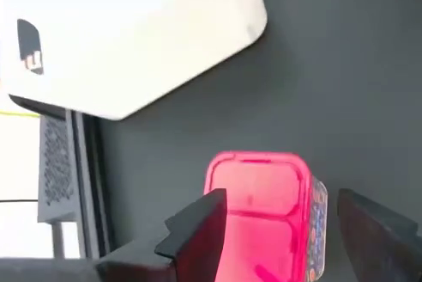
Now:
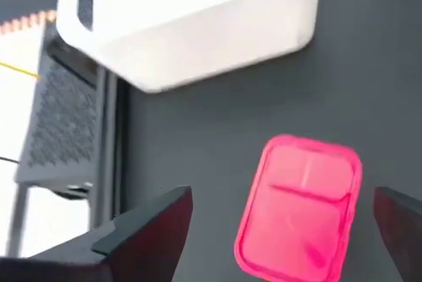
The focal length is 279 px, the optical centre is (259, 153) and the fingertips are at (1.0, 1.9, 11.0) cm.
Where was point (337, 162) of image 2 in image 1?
[282, 171]
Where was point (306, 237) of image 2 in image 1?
[262, 261]
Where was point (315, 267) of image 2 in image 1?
out of view
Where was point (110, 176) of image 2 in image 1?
[91, 212]
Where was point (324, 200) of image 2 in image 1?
[273, 217]
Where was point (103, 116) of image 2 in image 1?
[75, 154]
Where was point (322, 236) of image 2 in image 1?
[275, 257]
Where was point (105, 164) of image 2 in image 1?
[85, 201]
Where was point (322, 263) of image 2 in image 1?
out of view
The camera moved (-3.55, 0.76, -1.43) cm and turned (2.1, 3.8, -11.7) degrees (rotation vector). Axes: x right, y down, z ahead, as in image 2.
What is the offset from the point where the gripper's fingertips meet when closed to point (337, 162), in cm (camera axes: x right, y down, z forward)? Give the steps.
In image 1: (282, 171)
Lens distortion: small
Corrected for the turn = (282, 171) rotated by (-2.1, -3.8, 11.7) degrees = (258, 184)
Shift in x = 258 - 337 = -79 px
Pixels from centre = 258 - 259 = -1 px
Depth = (focal length * move right - pixels from centre * move ahead) / shift = (279 * (-3.55) - (-1) * (-1.43)) / (-79) = (-990.45 - 1.43) / (-79) = -991.88 / (-79) = 12.6 cm
Right of the camera = (x - centre x) * depth / focal length = (337 - 259) * 12.6 / 279 = 3.5 cm
Down from the camera = (y - centre y) * depth / focal length = (162 - 153) * 12.6 / 279 = 0.4 cm
Offset = (right, down, depth) - fingertips = (3.5, 0.4, 12.6) - (1.0, 1.9, 11.0) = (2.5, -1.5, 1.6) cm
Is that point where the fingertips would close? no
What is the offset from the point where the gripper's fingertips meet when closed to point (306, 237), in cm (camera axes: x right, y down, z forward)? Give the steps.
In image 1: (262, 261)
Lens distortion: small
Corrected for the turn = (262, 261) rotated by (-2.1, -3.8, 11.7) degrees = (220, 270)
Shift in x = 220 - 306 = -86 px
Pixels from centre = 220 - 259 = -39 px
Depth = (focal length * move right - pixels from centre * move ahead) / shift = (279 * (-3.55) - (-39) * (-1.43)) / (-86) = (-990.45 - 55.77) / (-86) = -1046.22 / (-86) = 12.2 cm
Right of the camera = (x - centre x) * depth / focal length = (306 - 259) * 12.2 / 279 = 2.1 cm
Down from the camera = (y - centre y) * depth / focal length = (237 - 153) * 12.2 / 279 = 3.7 cm
Offset = (right, down, depth) - fingertips = (2.1, 3.7, 12.2) - (1.0, 1.9, 11.0) = (1.1, 1.8, 1.2) cm
Is that point where the fingertips would close? no
